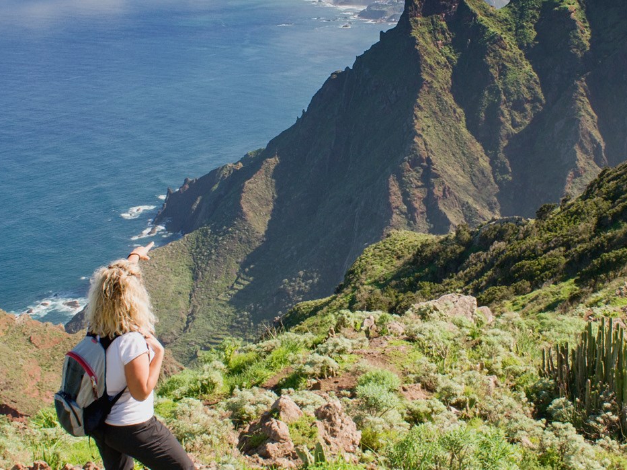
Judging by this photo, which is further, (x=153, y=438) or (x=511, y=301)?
(x=511, y=301)

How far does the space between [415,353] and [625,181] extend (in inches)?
1162

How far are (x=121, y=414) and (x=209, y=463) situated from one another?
315 centimetres

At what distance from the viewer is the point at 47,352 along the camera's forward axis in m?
65.8

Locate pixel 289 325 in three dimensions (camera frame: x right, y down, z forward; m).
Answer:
(-1.58, 6.15, 47.37)

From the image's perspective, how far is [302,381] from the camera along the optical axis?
46.4 ft

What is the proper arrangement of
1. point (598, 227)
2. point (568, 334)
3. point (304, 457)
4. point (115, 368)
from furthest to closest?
1. point (598, 227)
2. point (568, 334)
3. point (304, 457)
4. point (115, 368)

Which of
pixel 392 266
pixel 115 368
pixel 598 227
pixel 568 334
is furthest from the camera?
pixel 392 266

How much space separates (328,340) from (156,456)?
28.8 ft

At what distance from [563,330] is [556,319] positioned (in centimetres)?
157

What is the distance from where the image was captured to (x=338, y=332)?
1791 centimetres

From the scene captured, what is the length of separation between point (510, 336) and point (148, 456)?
1190cm

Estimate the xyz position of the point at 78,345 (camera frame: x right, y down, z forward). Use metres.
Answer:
(-2.41, 1.14, 7.35)

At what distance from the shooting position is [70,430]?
7.07 meters

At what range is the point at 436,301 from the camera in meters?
22.7

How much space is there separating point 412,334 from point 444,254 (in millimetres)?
32591

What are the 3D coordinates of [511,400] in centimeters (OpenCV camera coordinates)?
(381, 318, 1322)

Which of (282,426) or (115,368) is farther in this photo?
(282,426)

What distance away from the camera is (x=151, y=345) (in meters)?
7.27

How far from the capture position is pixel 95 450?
11206 millimetres

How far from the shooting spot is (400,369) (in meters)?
14.9

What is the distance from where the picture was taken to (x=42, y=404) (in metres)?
58.8

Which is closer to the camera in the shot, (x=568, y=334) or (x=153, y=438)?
(x=153, y=438)
